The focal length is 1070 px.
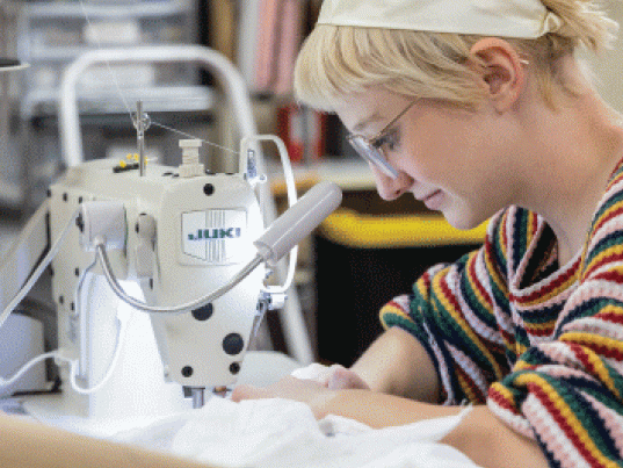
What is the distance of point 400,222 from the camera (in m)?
2.50

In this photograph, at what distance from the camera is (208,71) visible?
3467 millimetres

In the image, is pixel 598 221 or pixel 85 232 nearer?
pixel 598 221

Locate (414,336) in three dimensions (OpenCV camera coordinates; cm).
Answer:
(12, 11, 120)

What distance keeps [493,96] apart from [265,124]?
3.00 metres

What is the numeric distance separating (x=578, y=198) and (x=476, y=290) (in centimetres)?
24

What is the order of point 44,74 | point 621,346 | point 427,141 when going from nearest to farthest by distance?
point 621,346 < point 427,141 < point 44,74

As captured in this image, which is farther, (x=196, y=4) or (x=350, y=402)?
(x=196, y=4)

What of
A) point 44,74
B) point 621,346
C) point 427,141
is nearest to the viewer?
point 621,346

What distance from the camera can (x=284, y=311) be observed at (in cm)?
160

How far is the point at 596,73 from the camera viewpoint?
39.9 inches

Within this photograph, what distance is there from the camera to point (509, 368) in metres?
1.18

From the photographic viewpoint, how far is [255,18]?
3352 mm

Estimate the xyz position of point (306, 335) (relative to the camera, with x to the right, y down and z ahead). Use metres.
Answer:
(-0.01, 0.23, 2.45)

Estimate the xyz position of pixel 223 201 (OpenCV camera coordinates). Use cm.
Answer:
(-8, -3, 99)

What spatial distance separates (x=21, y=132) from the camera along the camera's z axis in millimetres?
2924

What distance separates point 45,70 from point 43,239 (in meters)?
1.98

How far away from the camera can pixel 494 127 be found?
923 millimetres

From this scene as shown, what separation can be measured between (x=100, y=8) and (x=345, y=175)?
0.90m

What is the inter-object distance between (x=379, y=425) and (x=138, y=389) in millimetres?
364

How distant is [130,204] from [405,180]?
27 centimetres

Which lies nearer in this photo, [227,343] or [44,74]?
[227,343]

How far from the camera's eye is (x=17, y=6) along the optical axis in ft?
7.69
